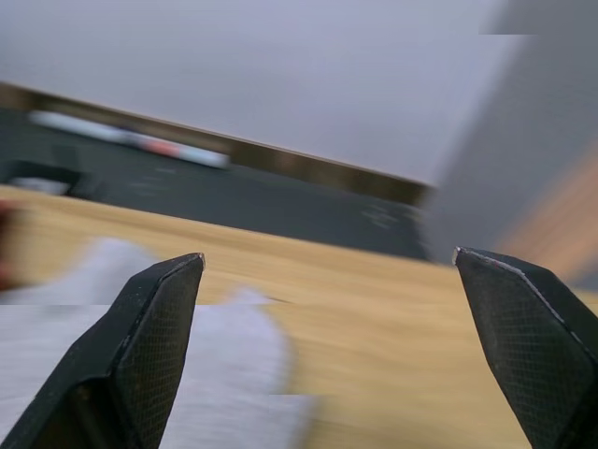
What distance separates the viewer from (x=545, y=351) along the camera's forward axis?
0.220 ft

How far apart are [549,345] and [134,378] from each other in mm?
74

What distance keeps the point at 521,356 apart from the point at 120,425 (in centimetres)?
7.7

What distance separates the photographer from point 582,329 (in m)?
0.062

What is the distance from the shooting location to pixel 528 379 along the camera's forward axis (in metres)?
0.072

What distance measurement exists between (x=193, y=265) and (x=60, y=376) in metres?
0.040

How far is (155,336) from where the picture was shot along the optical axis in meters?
0.071

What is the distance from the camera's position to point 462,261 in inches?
4.05

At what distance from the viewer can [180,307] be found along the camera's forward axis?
8.5 cm

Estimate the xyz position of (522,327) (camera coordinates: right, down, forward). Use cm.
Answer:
(4.6, 2.1, 7.4)

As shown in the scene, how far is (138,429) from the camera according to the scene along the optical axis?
0.065m

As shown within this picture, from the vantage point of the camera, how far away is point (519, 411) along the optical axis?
7.4cm

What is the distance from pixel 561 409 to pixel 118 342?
7.8 centimetres

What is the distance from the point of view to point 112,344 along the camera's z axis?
0.061 meters

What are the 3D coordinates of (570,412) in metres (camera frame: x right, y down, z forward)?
(0.046, 0.032, 0.061)

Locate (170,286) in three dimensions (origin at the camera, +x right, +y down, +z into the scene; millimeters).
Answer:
(-28, 13, 79)
